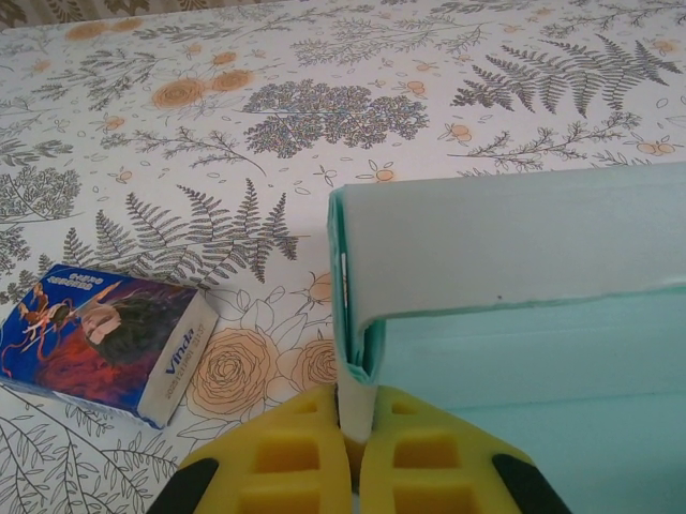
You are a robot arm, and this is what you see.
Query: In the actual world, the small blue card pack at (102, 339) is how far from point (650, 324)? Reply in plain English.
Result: Somewhere around 18.7 cm.
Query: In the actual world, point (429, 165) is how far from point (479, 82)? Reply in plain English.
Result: Somewhere around 9.5 cm.
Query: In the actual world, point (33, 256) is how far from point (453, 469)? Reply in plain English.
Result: Somewhere around 25.4 cm.
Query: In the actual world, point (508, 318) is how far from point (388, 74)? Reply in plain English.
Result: Somewhere around 24.6 cm.
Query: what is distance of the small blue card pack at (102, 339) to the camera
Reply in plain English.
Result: Looks like 15.9 cm.
